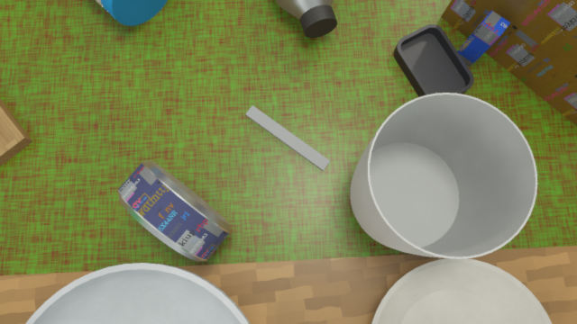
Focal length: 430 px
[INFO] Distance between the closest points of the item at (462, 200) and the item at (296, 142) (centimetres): 2.3
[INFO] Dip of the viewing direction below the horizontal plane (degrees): 79
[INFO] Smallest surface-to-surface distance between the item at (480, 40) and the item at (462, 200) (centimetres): 8.5
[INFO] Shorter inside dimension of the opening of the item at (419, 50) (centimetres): 4.0
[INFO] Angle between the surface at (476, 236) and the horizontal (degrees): 88
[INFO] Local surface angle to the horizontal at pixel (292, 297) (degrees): 0
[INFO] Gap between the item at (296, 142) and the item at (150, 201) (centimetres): 8.2
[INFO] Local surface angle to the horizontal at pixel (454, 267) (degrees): 41
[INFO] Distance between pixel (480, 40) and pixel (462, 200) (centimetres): 13.4
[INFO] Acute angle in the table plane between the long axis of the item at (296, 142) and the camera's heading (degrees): 51
